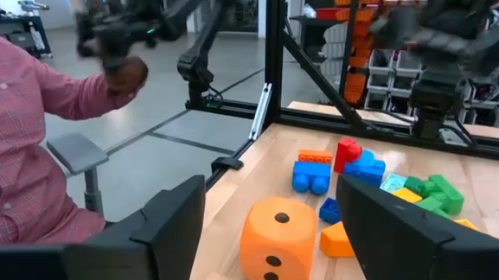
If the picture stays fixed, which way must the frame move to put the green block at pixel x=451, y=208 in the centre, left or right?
right
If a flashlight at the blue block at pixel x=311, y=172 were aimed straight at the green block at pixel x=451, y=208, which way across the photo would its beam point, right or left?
right
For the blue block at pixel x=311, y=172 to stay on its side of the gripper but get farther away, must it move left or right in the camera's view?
right
